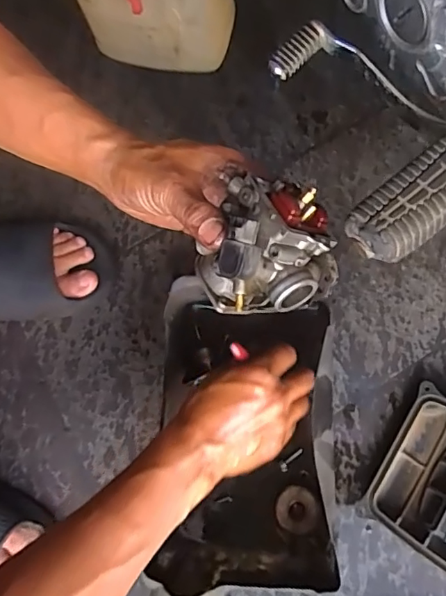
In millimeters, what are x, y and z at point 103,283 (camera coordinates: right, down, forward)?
(-137, -19, 604)

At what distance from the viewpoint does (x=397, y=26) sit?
13.13 inches

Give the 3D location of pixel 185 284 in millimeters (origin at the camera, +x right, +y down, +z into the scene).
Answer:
(-36, -15, 517)

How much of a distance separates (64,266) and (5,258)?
0.06m

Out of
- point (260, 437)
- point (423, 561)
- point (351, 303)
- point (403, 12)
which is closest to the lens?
point (403, 12)

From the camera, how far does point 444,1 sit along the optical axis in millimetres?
285

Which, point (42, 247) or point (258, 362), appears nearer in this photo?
point (258, 362)

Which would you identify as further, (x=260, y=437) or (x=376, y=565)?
(x=376, y=565)

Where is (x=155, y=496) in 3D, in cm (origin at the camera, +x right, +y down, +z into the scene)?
(-4.7, 14.2, 38.0)

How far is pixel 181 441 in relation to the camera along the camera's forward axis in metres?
0.40

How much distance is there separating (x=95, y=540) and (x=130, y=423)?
0.23m

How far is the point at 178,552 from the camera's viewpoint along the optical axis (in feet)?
1.70

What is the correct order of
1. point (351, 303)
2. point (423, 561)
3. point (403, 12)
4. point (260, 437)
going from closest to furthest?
point (403, 12) < point (260, 437) < point (423, 561) < point (351, 303)

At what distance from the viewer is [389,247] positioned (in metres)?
0.28

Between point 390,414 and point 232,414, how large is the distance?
0.709 ft

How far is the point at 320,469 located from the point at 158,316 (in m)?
0.26

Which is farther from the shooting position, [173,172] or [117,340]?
[117,340]

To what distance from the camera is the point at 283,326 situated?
1.880ft

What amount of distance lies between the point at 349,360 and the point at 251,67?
42.1cm

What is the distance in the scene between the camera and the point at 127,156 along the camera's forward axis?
357 millimetres

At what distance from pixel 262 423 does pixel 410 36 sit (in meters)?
0.31

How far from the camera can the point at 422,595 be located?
1.611 feet

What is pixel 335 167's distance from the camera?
63.1 cm
